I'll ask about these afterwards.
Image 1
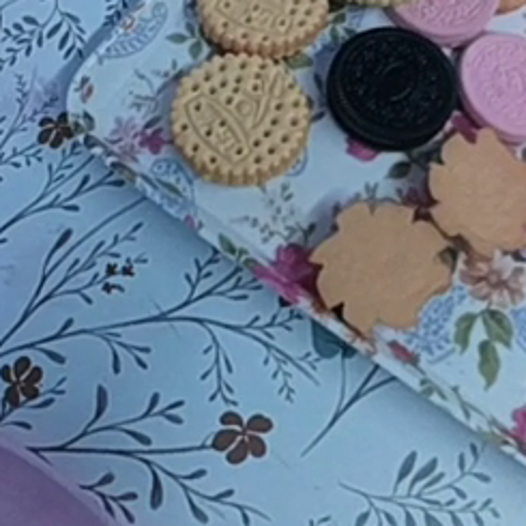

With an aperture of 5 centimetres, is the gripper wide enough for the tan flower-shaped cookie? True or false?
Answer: true
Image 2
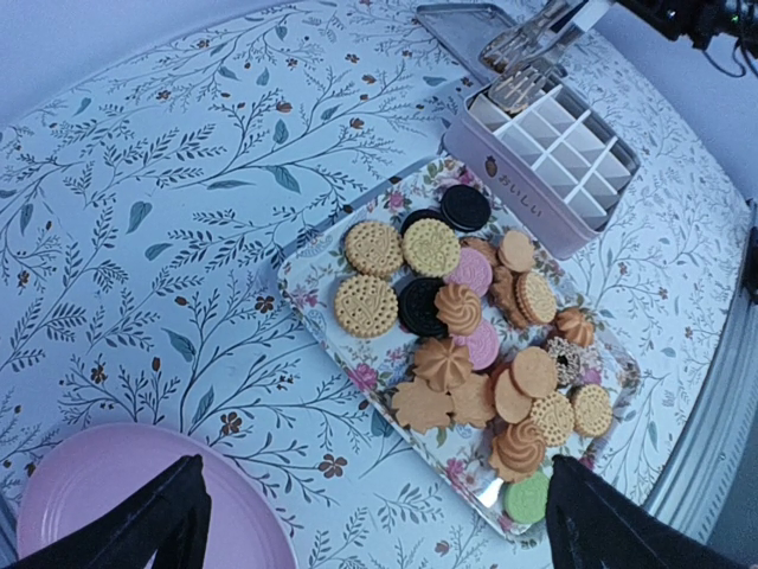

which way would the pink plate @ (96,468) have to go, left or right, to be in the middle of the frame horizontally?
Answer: right
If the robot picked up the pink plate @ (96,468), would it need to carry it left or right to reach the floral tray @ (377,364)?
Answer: right
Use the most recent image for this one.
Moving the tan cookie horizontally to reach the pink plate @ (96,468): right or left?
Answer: left
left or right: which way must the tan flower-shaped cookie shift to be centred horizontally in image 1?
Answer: left
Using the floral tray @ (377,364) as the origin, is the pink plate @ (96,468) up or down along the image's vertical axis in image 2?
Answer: down
